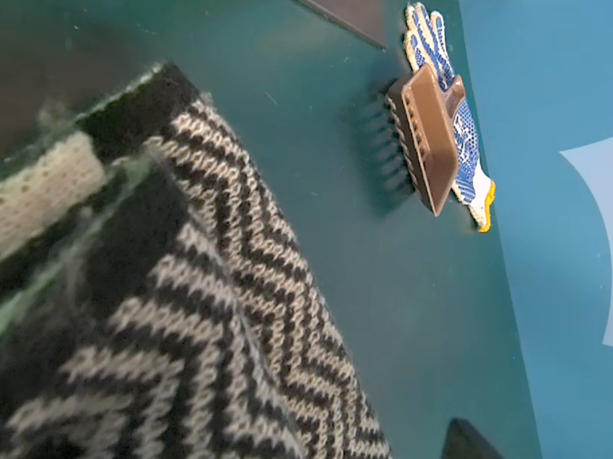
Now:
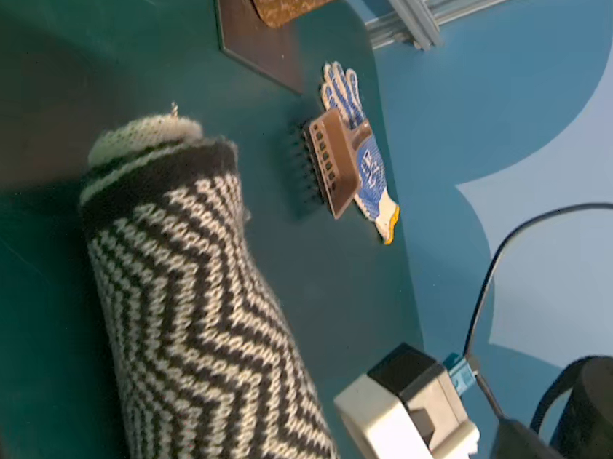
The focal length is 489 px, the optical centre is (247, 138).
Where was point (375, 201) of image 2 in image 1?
[468, 179]
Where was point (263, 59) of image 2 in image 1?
[336, 0]
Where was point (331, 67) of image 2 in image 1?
[415, 9]
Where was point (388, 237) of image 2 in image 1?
[484, 223]
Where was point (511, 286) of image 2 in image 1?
out of view
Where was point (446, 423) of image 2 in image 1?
out of view
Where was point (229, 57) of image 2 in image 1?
out of view
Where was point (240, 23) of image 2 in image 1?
out of view
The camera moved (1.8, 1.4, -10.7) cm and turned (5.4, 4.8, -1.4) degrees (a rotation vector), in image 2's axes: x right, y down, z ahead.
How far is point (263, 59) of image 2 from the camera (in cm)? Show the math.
In image 1: (336, 0)
Lens distortion: small, but non-square pixels can throw off triangulation
Estimated depth ≈ 41.8 cm
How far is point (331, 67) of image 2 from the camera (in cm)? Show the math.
In image 1: (415, 9)
Lens distortion: small, but non-square pixels can throw off triangulation
Estimated depth ≈ 55.7 cm
